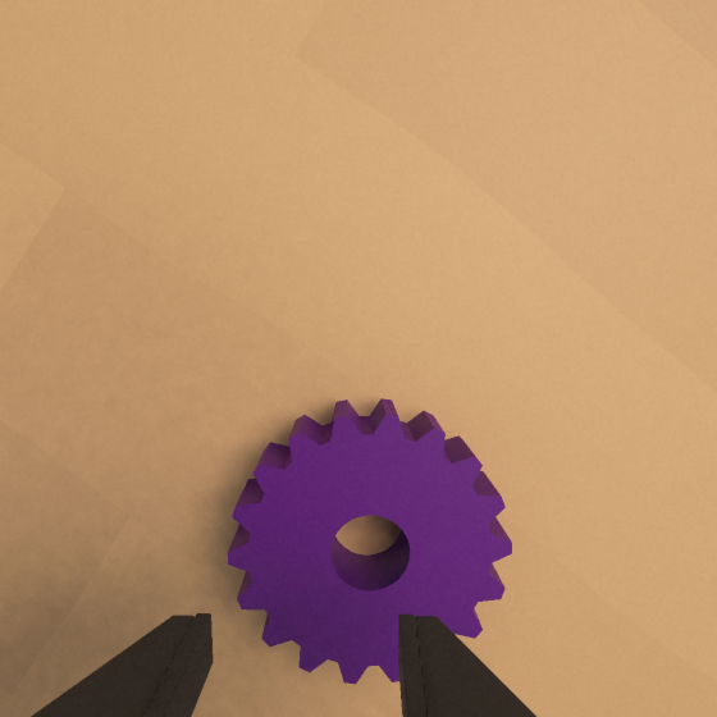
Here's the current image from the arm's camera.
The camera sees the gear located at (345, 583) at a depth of 12 cm.
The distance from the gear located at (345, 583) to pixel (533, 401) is 6 cm.
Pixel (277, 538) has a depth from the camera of 12 cm.
